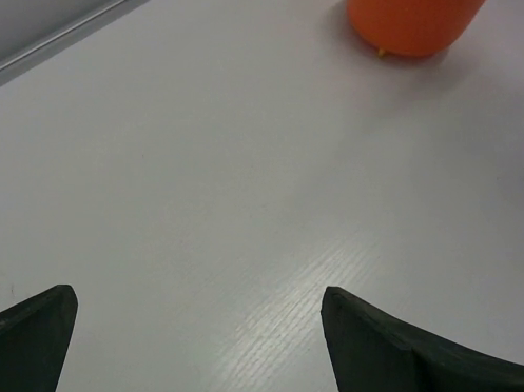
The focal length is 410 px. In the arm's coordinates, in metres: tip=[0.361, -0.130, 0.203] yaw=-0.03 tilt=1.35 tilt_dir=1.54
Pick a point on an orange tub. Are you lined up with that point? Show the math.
Orange tub: pixel (405, 22)
Spot straight below the gripper: (201, 382)
Error right in the image ~ 0.215 m
Error up in the image ~ 0.365 m
Image right, in the arm's axes = (cos(yaw), sin(yaw)) = (cos(-0.03), sin(-0.03)) = (1.000, -0.030)
Image up, in the arm's axes = (-sin(yaw), cos(yaw)) = (0.030, 1.000)
Move = error right * image right + error up * image up = 0.215 * (1.000, -0.030) + 0.365 * (0.030, 1.000) = (0.226, 0.359) m
New position = tip + move = (0.361, -0.130) + (0.226, 0.359) = (0.587, 0.229) m
Length of the move = sqrt(0.226**2 + 0.359**2) = 0.424 m
Lined up (within 0.02 m)? 0.424 >= 0.02, so no
